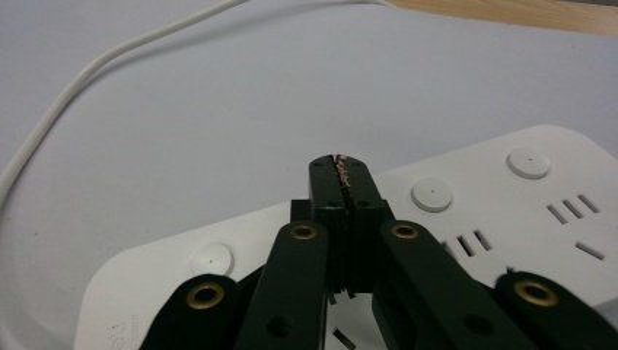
How wide is the round switch button located at (432, 194) from the gripper's point of view in centimetres? Just the number.
1.5
